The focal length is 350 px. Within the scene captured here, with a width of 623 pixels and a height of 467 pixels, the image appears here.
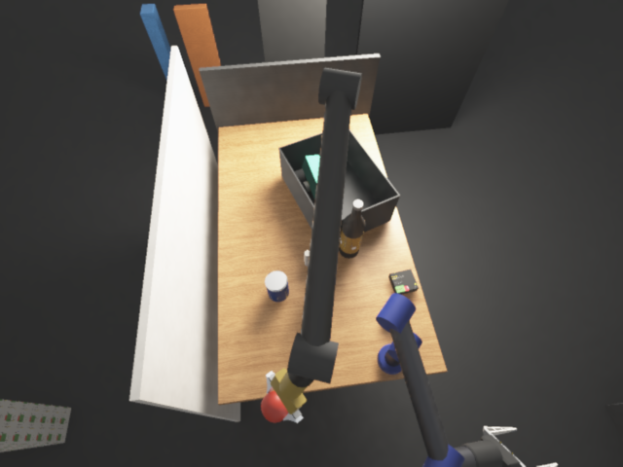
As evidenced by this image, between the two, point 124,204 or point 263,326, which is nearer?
point 263,326

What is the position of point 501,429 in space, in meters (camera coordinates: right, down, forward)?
(0.497, 0.512, 0.907)

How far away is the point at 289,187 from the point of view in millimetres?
1436

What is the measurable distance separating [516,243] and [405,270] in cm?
139.4

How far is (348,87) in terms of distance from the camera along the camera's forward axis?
61.7 centimetres

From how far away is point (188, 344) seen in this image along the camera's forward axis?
104.6 cm

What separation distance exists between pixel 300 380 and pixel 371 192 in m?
0.996

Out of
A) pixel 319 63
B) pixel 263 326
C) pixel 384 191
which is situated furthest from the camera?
pixel 319 63

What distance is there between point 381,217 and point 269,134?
0.684 m

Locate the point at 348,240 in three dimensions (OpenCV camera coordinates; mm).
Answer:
(125, 25, 1188)

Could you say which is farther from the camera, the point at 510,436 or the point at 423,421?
the point at 510,436

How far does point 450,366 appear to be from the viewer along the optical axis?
6.072ft

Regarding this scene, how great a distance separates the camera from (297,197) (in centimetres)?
137.5

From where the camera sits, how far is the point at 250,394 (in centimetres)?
106.3

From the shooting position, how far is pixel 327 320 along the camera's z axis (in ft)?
1.790

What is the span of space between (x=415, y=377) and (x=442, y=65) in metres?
2.135

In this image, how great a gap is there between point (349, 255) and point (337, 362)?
37.5 cm

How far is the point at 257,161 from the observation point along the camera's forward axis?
153.6cm

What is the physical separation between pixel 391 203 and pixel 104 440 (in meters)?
1.749

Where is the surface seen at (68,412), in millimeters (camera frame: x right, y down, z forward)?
(-1203, 885, 1719)

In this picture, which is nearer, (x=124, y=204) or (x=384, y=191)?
(x=384, y=191)

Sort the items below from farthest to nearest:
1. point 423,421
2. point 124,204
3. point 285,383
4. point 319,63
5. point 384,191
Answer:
point 124,204 > point 319,63 > point 384,191 > point 423,421 > point 285,383

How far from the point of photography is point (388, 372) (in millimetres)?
1067
